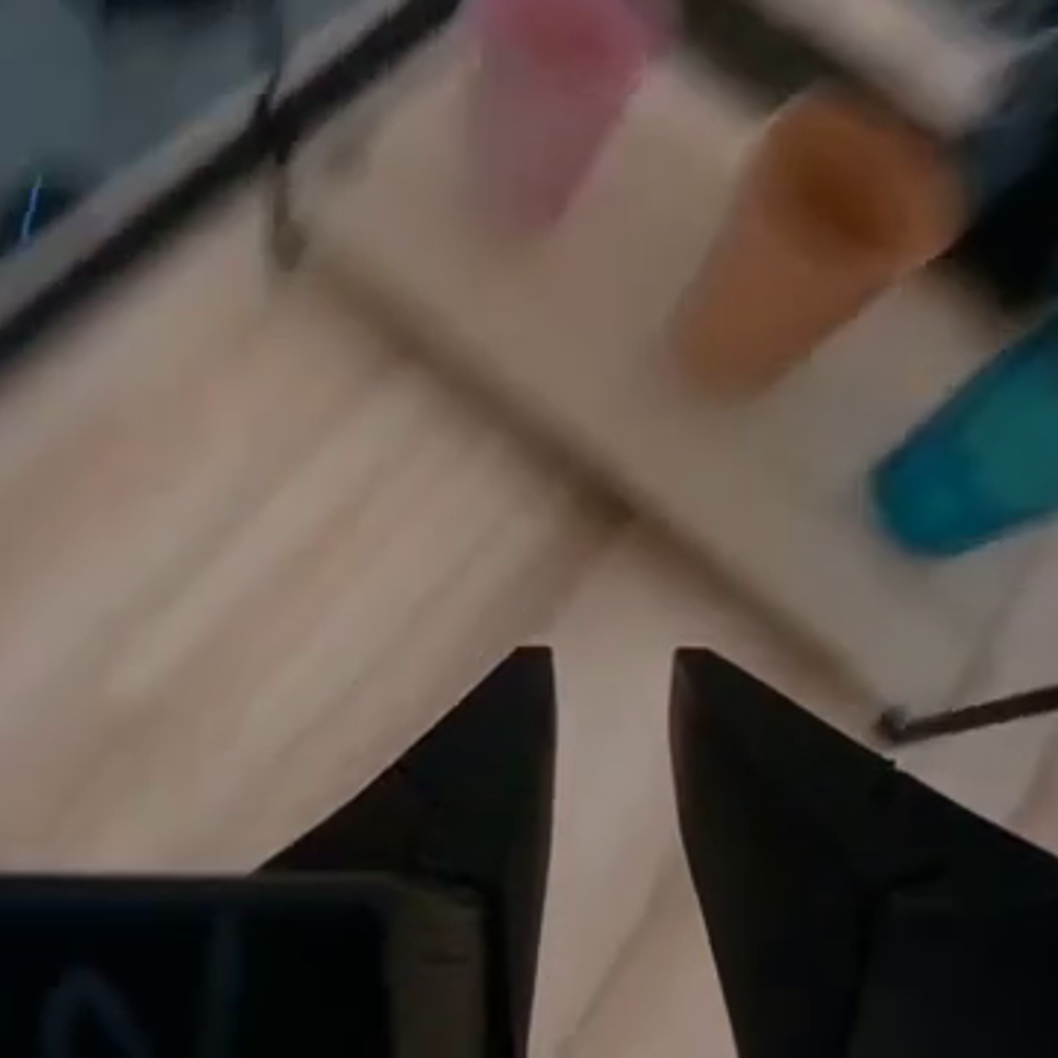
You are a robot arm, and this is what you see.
is the orange cup at 844,216 thinner than 0.05 metres across
Yes or no? no
The orange cup at 844,216: how long? Use m. around 0.135 metres
How far from the camera would you say the pink cup at 565,48 is? Use m. around 0.407 metres
Can you measure the orange cup at 844,216 to the pink cup at 565,48? Use m. around 0.139 metres
